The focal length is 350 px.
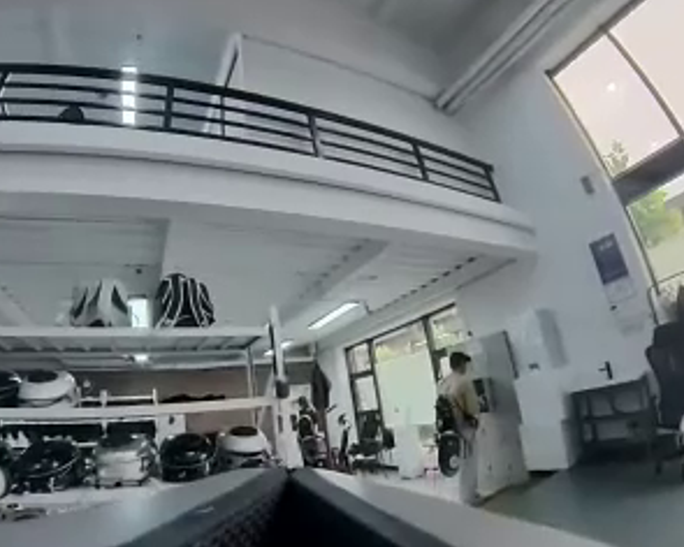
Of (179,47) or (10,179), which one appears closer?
(10,179)

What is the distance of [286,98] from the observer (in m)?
3.20

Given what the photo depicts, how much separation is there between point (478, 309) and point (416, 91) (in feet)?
9.61

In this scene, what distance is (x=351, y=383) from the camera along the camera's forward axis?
6108 mm

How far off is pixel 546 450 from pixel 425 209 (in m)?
2.57

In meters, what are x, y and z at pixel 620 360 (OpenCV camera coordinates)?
(2.676, 0.781, 2.874)

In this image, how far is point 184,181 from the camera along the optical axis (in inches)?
77.40

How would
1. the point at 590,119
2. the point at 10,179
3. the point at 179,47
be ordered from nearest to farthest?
the point at 10,179 < the point at 590,119 < the point at 179,47

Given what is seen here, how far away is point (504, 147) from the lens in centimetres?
413.5

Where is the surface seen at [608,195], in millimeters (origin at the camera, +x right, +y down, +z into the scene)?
(2685, -799, 3112)

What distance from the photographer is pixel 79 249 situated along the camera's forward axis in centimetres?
251.5

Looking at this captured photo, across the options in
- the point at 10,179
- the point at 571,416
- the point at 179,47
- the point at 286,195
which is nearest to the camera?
the point at 10,179

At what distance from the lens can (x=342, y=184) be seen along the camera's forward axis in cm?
251.6

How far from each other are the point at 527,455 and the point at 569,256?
2.08 m

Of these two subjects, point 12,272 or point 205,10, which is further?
point 205,10

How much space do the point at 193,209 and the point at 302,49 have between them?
2.64 metres

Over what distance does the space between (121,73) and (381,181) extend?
2211mm

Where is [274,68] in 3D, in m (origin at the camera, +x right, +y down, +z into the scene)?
(-0.653, -2.140, 3.323)

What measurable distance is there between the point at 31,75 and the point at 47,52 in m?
2.99

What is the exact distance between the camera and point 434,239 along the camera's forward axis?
3.02 m

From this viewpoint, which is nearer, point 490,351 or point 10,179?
point 10,179

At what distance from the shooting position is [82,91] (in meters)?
2.06

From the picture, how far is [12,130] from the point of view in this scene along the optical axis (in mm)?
1443
